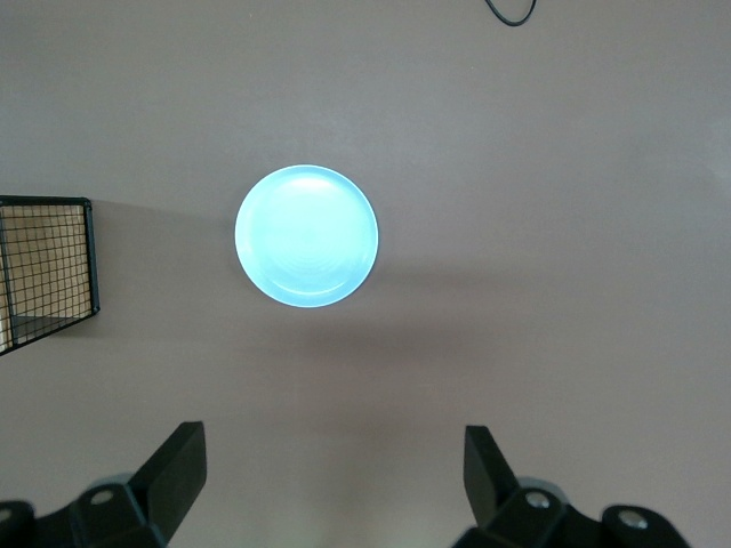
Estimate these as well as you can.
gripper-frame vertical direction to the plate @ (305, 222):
up
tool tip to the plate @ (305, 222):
44.9 centimeters
